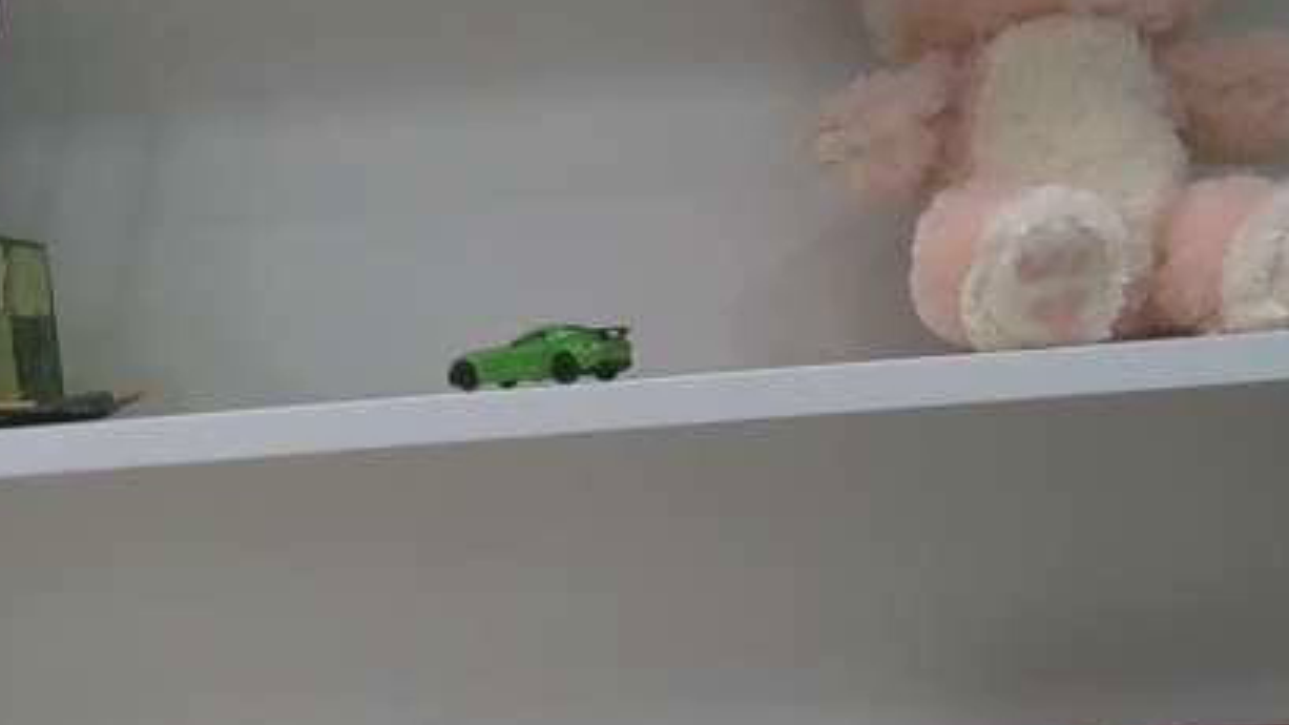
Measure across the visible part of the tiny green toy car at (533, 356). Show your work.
True size: about 7.9 cm
Edge pixels: (453, 364), (632, 347)
Size in the image = sqrt((632 - 453)^2 + (364 - 347)^2) = 180 px
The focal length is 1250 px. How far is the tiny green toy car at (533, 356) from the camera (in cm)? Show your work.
Depth = focal length * true size / size in the image = 1250 * 7.9 / 180 = 54.9 cm
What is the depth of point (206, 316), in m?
0.70
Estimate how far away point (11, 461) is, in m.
0.47
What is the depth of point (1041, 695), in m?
0.72
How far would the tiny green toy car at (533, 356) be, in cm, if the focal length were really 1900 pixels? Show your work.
Depth = focal length * true size / size in the image = 1900 * 7.9 / 180 = 83.4 cm
